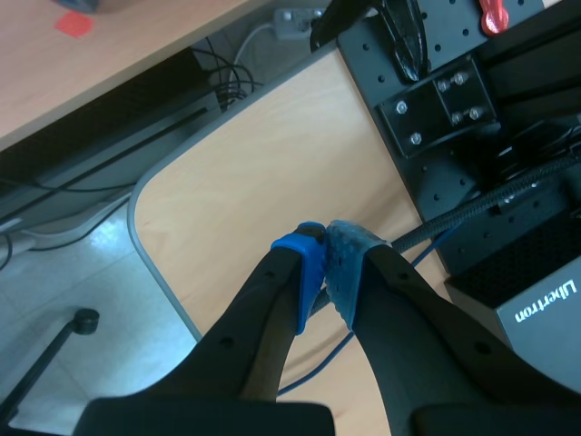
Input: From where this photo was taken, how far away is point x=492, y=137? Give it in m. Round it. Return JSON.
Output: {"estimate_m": 0.31}
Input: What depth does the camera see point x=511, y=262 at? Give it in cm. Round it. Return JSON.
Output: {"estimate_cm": 32}
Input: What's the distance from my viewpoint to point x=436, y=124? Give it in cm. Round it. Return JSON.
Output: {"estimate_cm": 30}
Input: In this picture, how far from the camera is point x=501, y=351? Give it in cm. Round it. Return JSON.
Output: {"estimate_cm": 6}
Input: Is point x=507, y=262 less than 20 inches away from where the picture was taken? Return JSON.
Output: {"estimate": true}
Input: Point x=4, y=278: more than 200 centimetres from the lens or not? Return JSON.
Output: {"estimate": false}
